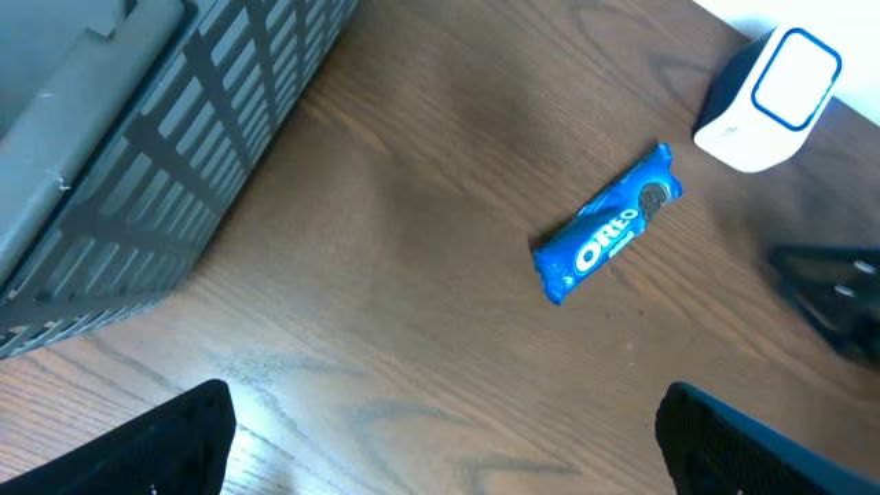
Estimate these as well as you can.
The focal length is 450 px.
What lateral offset do the fingertips have to make up to be aligned with the pack near (609, 224) (millimeters)? Answer in JSON. Positive means right. Answer: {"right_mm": 153}
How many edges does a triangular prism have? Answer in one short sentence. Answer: A triangular prism has nine edges.
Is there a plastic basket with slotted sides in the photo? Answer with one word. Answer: Yes
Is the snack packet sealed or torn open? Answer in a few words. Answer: It looks sealed.
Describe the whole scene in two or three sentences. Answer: A blue Oreo packet lies on a brown wood-grain surface, with a grey slotted plastic basket at the upper left. A white and dark box-shaped object with a blue-outlined panel sits at the upper right, and a blurry black object is at the right edge. The two dark gripper fingers show at the bottom of the view.
Would the pack near (609, 224) remain out ahead of the end effector after it moves 200 millimeters forward? Answer in JSON. Answer: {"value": true}
